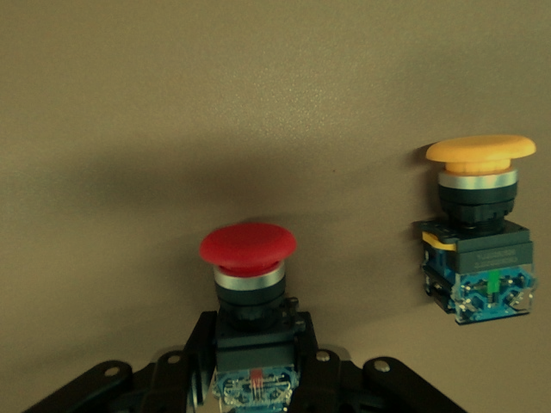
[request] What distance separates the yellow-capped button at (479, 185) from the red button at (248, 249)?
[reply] roughly 0.093 m
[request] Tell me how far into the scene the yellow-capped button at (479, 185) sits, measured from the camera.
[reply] 0.128 m, roughly.
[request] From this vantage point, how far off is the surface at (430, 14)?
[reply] 0.141 m.
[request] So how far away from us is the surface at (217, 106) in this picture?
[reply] 0.143 m or so.
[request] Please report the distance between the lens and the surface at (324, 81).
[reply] Around 0.144 m.
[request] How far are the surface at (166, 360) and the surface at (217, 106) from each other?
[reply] My estimate is 0.102 m.
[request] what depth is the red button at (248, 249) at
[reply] 0.122 m.
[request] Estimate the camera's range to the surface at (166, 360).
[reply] Looks like 0.115 m.
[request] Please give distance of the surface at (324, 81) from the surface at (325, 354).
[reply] About 0.110 m, straight-line.
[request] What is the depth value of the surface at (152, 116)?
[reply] About 0.142 m from the camera.
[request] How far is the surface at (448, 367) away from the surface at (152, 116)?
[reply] 0.194 m or so.
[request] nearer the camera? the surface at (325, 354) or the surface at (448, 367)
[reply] Going with the surface at (325, 354).
